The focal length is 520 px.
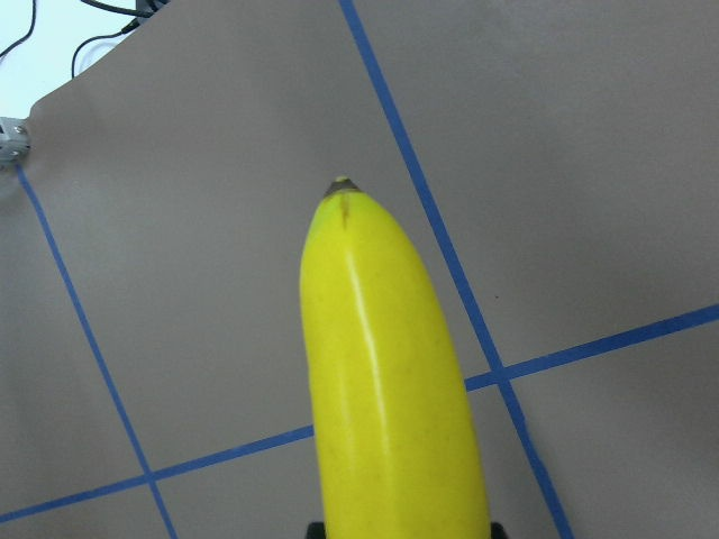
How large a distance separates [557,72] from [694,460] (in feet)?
0.925

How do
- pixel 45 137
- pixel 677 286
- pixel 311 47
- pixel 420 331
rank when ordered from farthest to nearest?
pixel 45 137
pixel 311 47
pixel 677 286
pixel 420 331

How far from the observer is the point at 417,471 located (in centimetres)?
11.7

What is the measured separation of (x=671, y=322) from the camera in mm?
347

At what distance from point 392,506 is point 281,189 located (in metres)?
0.360

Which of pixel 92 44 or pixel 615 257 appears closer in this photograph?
pixel 615 257

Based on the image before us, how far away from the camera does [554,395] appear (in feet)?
1.255

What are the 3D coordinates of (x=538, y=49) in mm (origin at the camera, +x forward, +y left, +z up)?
(355, -123, 150)

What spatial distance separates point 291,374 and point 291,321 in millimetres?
49

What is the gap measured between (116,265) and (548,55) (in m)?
0.441

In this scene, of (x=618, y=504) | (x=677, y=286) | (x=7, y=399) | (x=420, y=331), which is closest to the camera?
(x=420, y=331)

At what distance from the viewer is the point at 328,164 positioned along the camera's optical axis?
427mm

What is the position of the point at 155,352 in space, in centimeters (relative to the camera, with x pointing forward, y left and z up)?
(52.5, 20.7, -8.6)

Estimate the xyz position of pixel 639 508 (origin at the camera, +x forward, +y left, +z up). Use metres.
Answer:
(0.370, -0.201, -0.173)

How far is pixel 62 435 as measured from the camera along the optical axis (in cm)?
59.7

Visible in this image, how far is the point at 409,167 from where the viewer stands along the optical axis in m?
0.401

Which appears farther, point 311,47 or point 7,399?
point 7,399

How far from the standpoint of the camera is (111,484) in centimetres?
57.7

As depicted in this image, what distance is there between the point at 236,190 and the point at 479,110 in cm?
22.0

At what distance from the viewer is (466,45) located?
373 millimetres

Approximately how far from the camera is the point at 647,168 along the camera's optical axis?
0.341 meters

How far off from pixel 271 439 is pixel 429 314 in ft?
1.280

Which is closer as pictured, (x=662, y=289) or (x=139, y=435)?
(x=662, y=289)
